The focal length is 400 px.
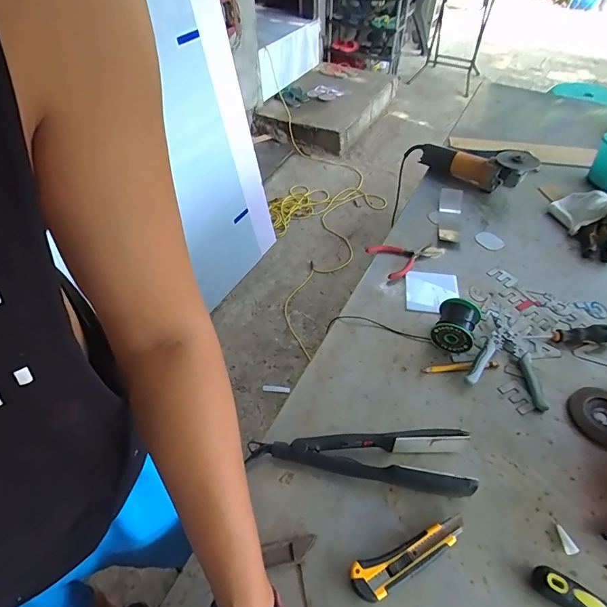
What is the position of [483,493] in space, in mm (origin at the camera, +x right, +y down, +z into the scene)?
(248, 261, 545)

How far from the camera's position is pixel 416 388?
0.66 m

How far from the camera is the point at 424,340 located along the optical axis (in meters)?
0.71

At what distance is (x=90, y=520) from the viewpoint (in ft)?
1.24

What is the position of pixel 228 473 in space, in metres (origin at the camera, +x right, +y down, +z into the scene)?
(-0.064, 0.145, 0.338)

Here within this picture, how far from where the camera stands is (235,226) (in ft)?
5.77

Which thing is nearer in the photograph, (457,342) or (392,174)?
(457,342)

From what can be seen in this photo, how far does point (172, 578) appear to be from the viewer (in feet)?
3.60

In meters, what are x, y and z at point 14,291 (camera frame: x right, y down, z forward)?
(-0.149, -0.006, 0.204)

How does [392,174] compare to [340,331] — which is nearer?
[340,331]

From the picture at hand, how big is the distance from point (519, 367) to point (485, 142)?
30.94 inches

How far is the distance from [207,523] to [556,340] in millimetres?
671

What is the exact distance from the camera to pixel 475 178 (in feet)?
3.31

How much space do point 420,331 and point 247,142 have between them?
1263 mm

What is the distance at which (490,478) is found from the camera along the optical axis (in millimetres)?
560

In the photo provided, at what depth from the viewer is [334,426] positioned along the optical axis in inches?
23.97

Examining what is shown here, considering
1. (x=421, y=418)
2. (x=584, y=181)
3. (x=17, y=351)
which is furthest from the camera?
(x=584, y=181)

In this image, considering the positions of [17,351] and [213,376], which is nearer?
[17,351]

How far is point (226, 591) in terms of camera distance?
12.46 inches

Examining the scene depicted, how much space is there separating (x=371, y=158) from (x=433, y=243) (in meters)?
1.77

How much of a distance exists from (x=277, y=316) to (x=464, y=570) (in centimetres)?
130.6

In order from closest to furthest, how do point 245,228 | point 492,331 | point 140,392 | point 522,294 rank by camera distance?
point 140,392
point 492,331
point 522,294
point 245,228

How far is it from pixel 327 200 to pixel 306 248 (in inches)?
15.93
